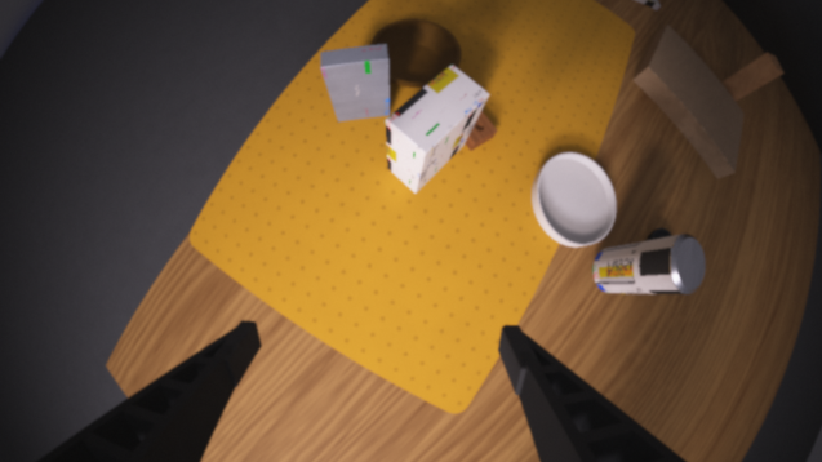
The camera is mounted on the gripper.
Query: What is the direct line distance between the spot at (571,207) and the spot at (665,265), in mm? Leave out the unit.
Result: 144
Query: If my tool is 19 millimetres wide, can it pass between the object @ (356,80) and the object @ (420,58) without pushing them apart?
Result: No
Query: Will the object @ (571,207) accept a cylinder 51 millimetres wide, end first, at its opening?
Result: Yes
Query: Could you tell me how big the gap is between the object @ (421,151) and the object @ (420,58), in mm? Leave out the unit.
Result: 33
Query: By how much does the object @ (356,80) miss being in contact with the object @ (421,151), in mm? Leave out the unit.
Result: 43
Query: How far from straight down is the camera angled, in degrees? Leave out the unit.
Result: 9
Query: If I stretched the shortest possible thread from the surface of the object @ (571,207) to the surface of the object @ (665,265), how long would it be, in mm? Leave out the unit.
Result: 14
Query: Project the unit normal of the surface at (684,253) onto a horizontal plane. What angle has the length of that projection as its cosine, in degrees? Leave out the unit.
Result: 89
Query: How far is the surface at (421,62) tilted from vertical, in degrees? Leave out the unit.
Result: 90
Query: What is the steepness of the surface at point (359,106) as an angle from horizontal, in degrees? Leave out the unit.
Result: 90
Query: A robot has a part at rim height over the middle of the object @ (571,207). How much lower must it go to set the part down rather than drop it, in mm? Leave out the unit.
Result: 15
